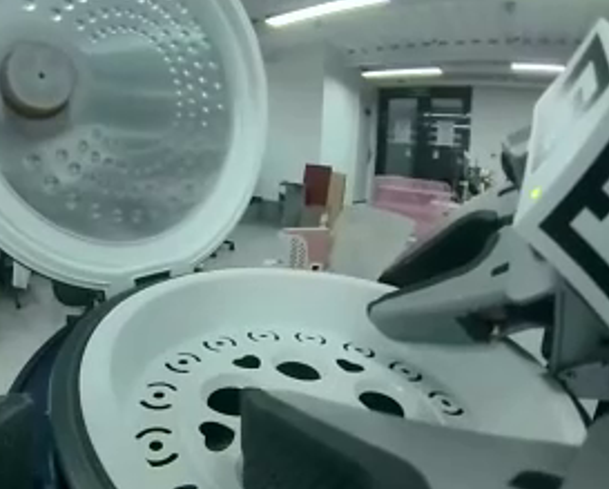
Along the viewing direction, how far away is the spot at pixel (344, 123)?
Around 5.98 m
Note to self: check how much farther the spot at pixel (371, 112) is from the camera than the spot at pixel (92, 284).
Around 6.62 m
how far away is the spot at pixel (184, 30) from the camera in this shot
Around 0.22 m
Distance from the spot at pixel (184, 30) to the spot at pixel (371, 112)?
Around 7.12 m
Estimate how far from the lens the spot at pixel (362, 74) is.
Around 6.09 m
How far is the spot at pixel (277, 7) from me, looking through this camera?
Around 3.73 m
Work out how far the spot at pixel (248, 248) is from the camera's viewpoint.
Around 4.22 m
